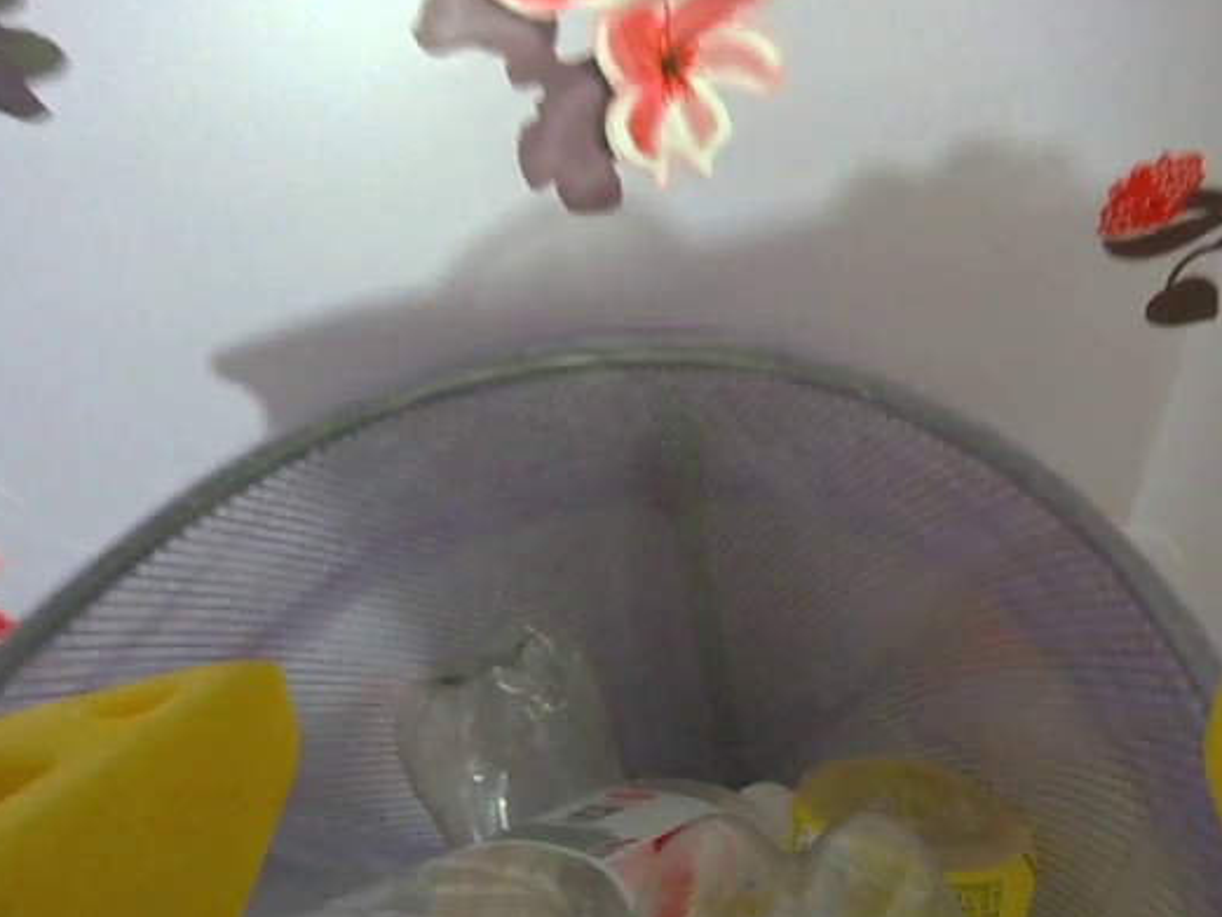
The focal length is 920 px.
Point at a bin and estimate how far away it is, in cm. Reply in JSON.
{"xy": [808, 566], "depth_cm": 28.7}
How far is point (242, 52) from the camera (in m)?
0.219
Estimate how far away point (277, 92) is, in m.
0.226
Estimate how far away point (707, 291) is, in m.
0.275
